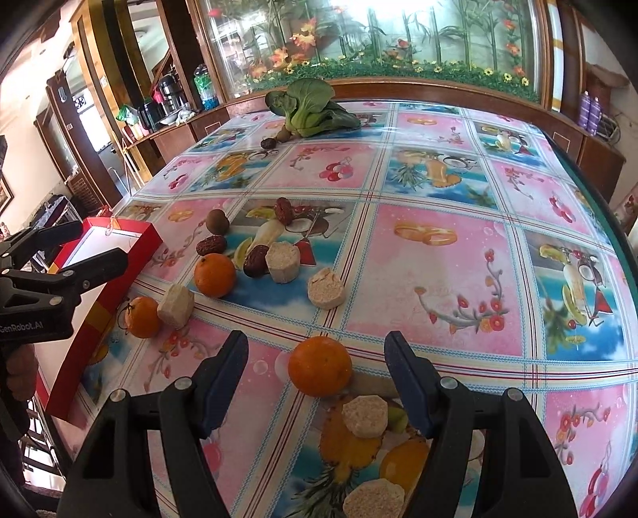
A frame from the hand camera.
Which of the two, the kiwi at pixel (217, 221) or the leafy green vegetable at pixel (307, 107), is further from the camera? I'd go with the leafy green vegetable.
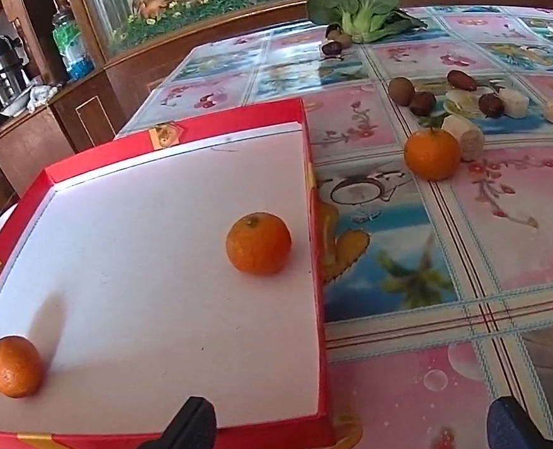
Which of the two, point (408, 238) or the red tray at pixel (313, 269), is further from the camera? I'd go with point (408, 238).
